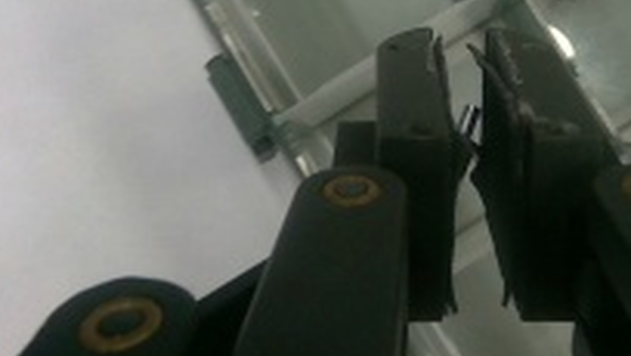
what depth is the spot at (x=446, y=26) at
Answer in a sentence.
The distance between the lens and the spot at (x=446, y=26) is 15.9 cm.
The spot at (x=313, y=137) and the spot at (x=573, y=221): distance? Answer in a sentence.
A string stretched from the spot at (x=313, y=137) to the spot at (x=573, y=221) would measure 12.0 cm.
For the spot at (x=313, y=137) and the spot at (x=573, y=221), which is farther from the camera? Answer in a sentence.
For the spot at (x=313, y=137) versus the spot at (x=573, y=221), the deeper object is the spot at (x=313, y=137).
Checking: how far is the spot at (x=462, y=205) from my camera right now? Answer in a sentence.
From the viewpoint of this photo, the spot at (x=462, y=205) is 19.0 cm away.
